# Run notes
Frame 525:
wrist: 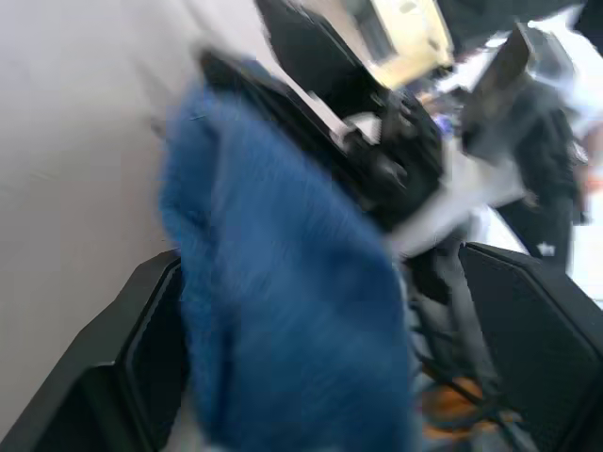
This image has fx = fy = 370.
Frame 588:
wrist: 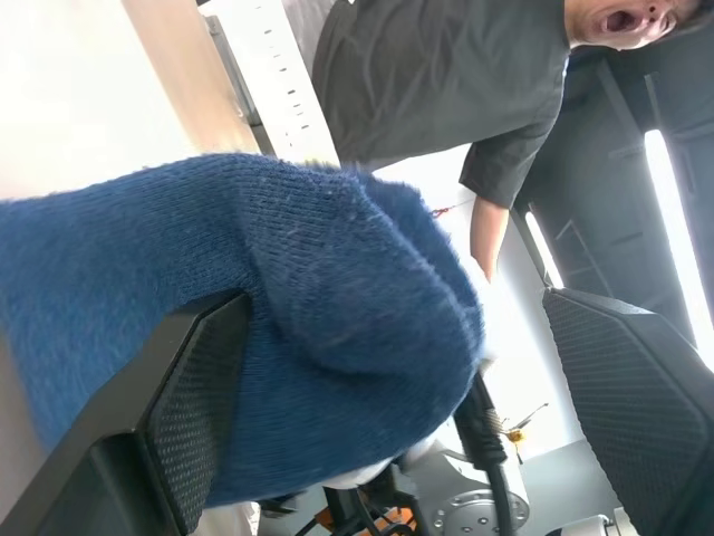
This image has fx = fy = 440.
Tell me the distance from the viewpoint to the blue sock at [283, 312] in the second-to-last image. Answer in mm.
about 72mm
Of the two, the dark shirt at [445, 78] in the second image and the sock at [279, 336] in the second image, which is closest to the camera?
the sock
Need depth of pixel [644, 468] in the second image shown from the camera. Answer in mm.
about 67mm
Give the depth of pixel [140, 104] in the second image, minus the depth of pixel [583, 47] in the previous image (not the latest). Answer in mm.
132mm
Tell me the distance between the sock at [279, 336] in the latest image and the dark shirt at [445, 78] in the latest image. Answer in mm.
about 842mm
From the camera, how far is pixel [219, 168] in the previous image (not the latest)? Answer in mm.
about 74mm
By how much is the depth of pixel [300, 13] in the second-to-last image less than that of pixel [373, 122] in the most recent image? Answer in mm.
718mm
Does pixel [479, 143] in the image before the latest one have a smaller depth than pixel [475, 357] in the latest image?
no
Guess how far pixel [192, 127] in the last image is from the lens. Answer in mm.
about 333mm
